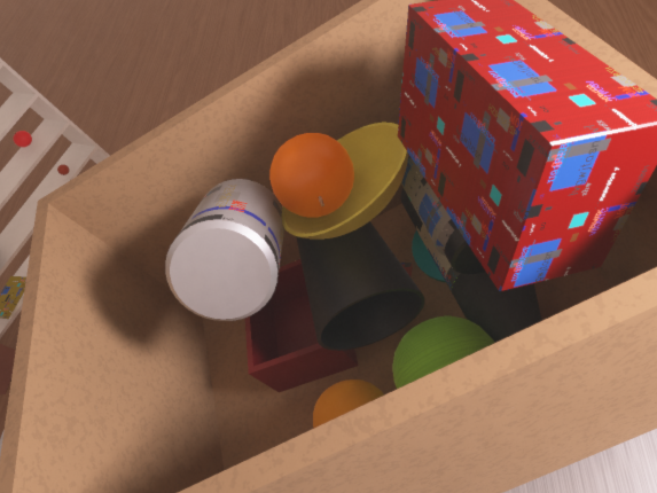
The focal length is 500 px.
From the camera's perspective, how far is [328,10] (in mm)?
2127

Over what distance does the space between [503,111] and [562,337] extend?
99 mm

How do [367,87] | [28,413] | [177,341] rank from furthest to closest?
[177,341] → [367,87] → [28,413]

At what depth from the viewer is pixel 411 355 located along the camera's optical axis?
36.5cm

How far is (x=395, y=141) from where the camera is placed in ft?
1.278

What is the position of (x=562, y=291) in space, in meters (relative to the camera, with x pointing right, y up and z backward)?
(0.196, -0.038, -0.424)

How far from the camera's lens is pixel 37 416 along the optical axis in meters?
0.307

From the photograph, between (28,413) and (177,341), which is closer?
(28,413)

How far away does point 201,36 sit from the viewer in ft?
8.225

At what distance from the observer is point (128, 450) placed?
36.5cm

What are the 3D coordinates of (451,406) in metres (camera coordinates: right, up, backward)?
(0.050, -0.065, -0.206)

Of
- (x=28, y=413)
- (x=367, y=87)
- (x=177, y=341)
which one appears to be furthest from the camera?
(x=177, y=341)

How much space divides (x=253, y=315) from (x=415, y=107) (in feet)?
0.853

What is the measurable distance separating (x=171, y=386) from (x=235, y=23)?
2.332 meters

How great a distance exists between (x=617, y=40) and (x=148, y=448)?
1.570 m

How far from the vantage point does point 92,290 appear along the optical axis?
416mm

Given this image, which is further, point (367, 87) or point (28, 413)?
point (367, 87)

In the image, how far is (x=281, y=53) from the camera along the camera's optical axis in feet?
1.277

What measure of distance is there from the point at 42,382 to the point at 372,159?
0.288 m

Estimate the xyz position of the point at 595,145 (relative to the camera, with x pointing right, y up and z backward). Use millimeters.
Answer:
(107, 41, -203)

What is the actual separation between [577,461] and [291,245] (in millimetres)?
322

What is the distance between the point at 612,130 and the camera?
201 mm
